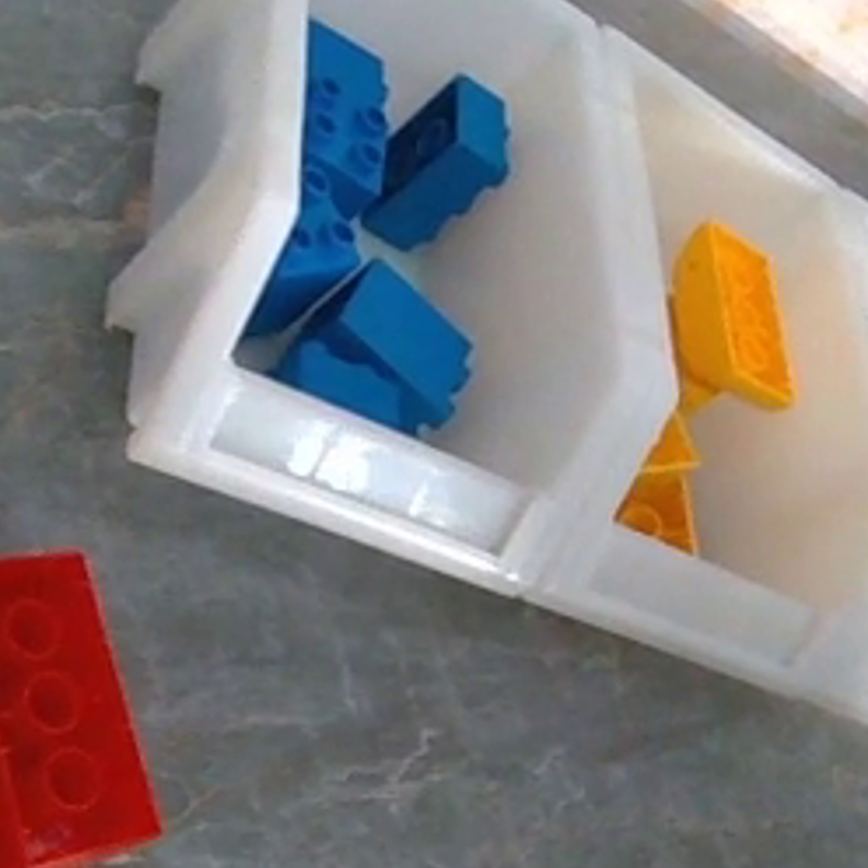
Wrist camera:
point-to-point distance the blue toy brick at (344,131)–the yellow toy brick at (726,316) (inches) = 6
